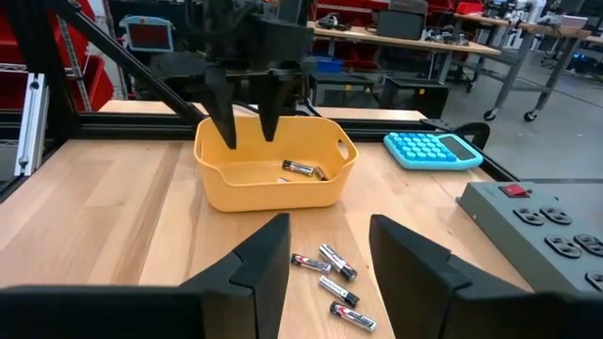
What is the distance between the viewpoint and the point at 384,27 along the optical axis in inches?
105.40

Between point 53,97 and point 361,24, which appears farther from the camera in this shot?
point 361,24

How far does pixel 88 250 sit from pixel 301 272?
224mm

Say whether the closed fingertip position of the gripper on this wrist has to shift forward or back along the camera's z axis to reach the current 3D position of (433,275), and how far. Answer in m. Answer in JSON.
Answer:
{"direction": "back", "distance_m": 0.045}

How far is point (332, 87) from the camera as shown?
2342mm

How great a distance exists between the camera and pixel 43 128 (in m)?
0.457

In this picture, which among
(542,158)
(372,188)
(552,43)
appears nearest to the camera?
(372,188)

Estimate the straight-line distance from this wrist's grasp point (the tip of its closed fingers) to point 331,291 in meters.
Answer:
0.220

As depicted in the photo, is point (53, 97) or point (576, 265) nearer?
point (576, 265)

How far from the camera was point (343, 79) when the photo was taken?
2.382 m

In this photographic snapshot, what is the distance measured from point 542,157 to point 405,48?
5.095ft

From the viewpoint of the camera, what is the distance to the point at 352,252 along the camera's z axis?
35.2cm

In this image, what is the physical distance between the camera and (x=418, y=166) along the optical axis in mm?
515

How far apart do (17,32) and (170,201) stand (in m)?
0.323

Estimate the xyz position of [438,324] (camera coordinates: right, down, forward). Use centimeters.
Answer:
(2.8, 3.2, 6.3)

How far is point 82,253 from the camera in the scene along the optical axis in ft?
1.025

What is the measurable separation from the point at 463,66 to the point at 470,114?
101.6 centimetres

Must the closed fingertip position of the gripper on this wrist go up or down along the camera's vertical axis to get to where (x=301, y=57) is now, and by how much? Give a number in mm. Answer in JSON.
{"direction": "up", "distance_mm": 126}

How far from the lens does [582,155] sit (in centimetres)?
272.0

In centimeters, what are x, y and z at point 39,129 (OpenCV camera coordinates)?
(-39.0, -6.1, 44.9)

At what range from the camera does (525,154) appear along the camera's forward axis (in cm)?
262.7

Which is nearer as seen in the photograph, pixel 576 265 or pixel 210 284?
pixel 210 284

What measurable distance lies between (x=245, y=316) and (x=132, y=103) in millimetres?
733

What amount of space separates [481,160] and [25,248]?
64.6 cm

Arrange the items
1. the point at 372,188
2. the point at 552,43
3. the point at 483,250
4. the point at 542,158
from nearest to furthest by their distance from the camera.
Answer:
the point at 483,250 < the point at 372,188 < the point at 542,158 < the point at 552,43

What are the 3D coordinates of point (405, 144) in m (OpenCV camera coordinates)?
(0.186, -0.047, 0.550)

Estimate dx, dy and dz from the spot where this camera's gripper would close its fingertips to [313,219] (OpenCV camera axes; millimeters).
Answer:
(4, 45, 284)
